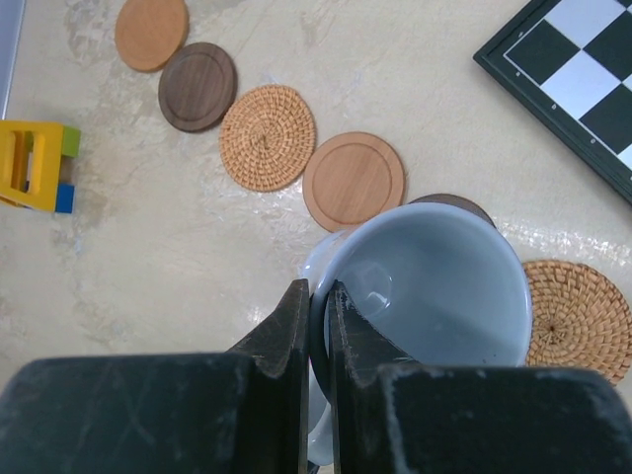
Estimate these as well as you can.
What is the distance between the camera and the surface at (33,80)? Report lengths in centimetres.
46.1 centimetres
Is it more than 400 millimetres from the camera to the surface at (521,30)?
No
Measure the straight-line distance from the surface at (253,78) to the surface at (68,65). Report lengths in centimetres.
24.4 centimetres
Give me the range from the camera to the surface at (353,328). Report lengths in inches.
3.8 inches
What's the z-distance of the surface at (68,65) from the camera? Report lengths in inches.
17.5 inches
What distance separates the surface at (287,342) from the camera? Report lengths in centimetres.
8.7 centimetres
